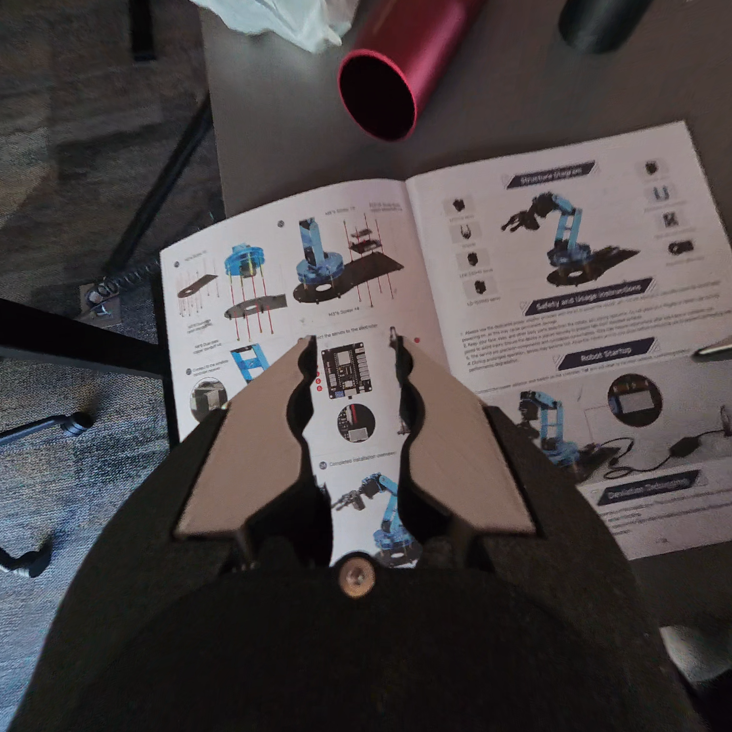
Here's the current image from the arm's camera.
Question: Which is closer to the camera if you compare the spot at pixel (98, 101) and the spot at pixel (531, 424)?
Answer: the spot at pixel (531, 424)

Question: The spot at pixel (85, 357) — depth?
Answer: about 61.6 cm

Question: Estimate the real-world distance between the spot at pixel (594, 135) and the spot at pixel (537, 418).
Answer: about 21.7 cm

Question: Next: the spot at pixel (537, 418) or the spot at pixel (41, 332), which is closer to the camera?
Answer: the spot at pixel (537, 418)

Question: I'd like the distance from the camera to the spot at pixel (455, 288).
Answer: about 22.7 cm

